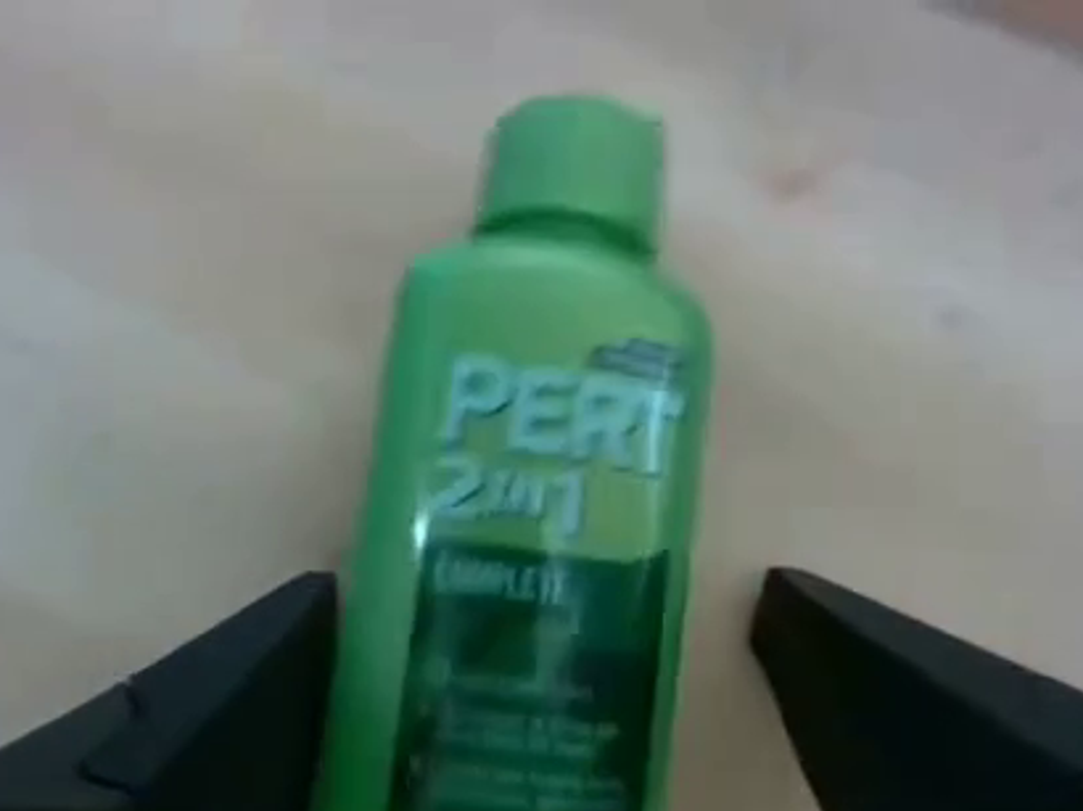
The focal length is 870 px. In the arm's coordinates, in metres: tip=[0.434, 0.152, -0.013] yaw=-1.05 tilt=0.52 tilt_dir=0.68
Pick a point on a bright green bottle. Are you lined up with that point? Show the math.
Bright green bottle: at (534, 553)
Going straight down, the gripper lands at: (571, 617)
Error right in the image ≈ -0.004 m
Error up in the image ≈ 0.006 m
Image right, in the arm's axes = (cos(yaw), sin(yaw)) = (cos(-1.05), sin(-1.05)) = (0.498, -0.867)
Image up, in the arm's axes = (-sin(yaw), cos(yaw)) = (0.867, 0.498)
Move = error right * image right + error up * image up = -0.004 * (0.498, -0.867) + 0.006 * (0.867, 0.498) = (0.003, 0.006) m
New position = tip + move = (0.434, 0.152) + (0.003, 0.006) = (0.437, 0.158) m
Distance to move = sqrt(0.003^2 + 0.006^2) = 0.007 m
Lined up (within 0.02 m)? 0.007 < 0.02, so yes
